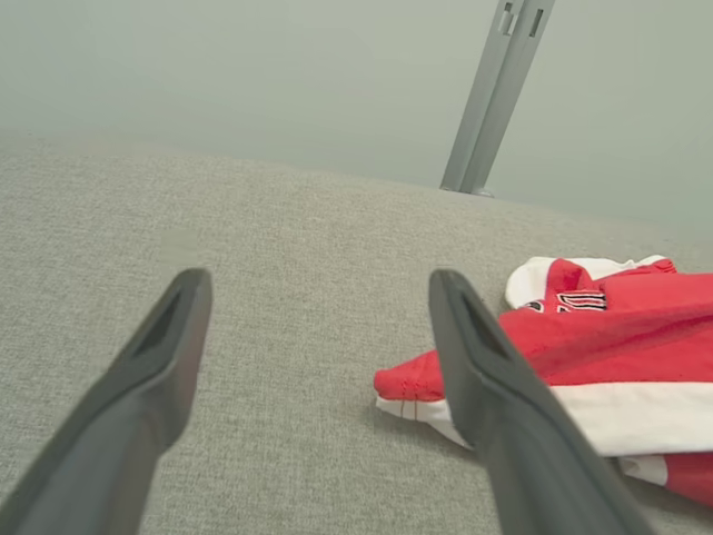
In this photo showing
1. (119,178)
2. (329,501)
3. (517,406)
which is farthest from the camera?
(119,178)

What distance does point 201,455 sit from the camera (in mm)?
201

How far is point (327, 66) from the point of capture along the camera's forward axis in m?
0.655

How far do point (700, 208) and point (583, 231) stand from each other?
1.616 ft

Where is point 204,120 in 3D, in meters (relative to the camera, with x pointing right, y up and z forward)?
(-0.195, 0.189, 0.679)

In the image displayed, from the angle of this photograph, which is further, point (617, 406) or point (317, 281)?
point (317, 281)

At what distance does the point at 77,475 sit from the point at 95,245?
251 mm

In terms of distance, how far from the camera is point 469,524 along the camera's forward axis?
20.7 centimetres

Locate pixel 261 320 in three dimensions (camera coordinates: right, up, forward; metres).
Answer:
(-0.047, -0.027, 0.266)

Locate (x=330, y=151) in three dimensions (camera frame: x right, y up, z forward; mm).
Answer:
(-34, 154, 723)

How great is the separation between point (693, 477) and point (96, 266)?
0.283m

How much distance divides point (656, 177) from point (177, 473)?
2.581 ft

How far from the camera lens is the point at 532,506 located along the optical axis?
2.78 inches

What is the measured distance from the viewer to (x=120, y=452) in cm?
6.8

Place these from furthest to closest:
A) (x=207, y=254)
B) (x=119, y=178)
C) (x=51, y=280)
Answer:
(x=119, y=178), (x=207, y=254), (x=51, y=280)

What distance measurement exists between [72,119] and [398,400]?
626 millimetres

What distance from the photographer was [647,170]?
77.7cm

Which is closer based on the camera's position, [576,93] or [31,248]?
[31,248]

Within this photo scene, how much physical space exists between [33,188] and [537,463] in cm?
34.3

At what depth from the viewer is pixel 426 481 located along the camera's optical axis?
0.216m

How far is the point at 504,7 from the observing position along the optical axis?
63.7cm

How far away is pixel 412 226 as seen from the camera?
38.5cm

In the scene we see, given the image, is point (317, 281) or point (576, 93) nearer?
point (317, 281)
